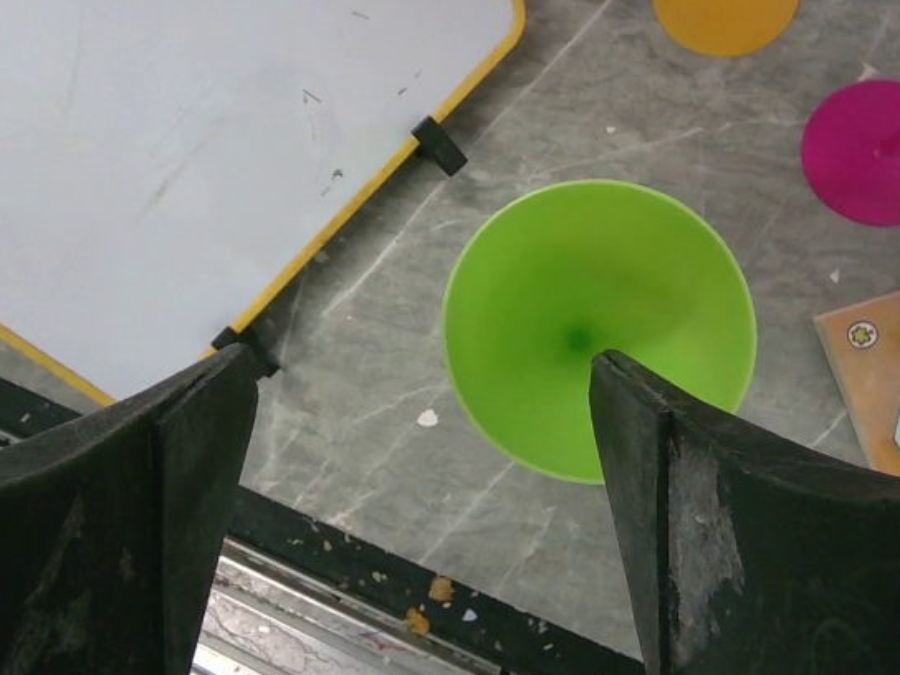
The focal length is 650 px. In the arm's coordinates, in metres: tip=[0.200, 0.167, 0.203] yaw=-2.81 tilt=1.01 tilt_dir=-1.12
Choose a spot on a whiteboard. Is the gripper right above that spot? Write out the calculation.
Whiteboard: pixel (164, 83)
Where the gripper would land: (456, 355)
Offset right in the image ≈ -0.149 m
Offset up in the image ≈ 0.123 m
Image right, in the arm's axes = (cos(yaw), sin(yaw)) = (cos(-2.81), sin(-2.81)) = (-0.946, -0.326)
Image up, in the arm's axes = (-sin(yaw), cos(yaw)) = (0.326, -0.946)
Move = offset right × image right + offset up × image up = -0.149 × (-0.946, -0.326) + 0.123 × (0.326, -0.946) = (0.181, -0.068) m
New position = tip + move = (0.200, 0.167) + (0.181, -0.068) = (0.381, 0.099) m
Length of the move = √(0.181² + (-0.068)²) = 0.193 m
Lined up (within 0.02 m)? 0.193 ≥ 0.02, so no
